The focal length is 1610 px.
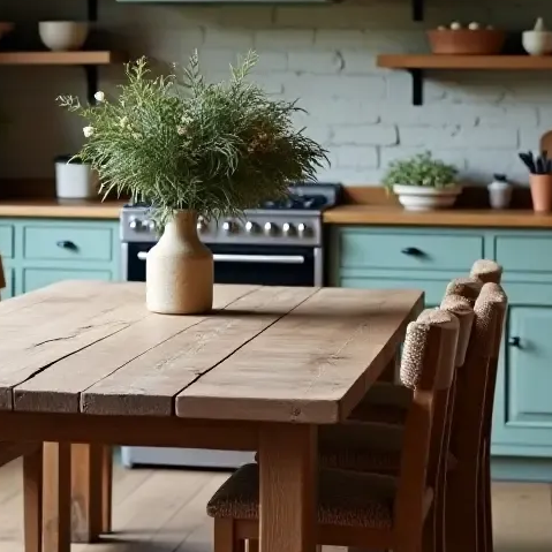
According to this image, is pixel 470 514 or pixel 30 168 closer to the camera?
pixel 470 514

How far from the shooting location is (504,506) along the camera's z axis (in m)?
5.52

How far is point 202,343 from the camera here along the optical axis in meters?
3.74

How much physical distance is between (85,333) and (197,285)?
0.46 m

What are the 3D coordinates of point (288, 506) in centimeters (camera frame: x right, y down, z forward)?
(2, 45, 316)

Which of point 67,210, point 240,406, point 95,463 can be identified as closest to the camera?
point 240,406

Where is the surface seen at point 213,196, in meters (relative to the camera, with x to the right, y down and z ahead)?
(-0.16, -0.20, 4.02)

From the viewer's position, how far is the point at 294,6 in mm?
6479

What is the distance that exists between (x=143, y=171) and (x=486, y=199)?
8.84ft

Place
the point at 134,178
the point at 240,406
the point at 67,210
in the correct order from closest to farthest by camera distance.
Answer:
the point at 240,406
the point at 134,178
the point at 67,210

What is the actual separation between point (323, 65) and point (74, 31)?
1016 mm

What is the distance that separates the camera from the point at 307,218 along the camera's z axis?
230 inches

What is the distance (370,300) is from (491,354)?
0.71 metres

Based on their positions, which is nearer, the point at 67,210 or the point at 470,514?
the point at 470,514

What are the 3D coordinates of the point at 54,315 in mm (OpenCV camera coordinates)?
(-582, 103, 4226)

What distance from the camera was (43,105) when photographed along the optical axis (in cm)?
676

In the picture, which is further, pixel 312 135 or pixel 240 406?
pixel 312 135

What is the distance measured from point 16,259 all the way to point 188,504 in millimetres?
1284

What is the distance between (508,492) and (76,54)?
93.2 inches

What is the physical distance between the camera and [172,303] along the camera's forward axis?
425 cm

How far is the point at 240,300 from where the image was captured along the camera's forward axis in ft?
15.0

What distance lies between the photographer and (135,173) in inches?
157

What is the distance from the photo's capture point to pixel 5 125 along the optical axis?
6.76 m
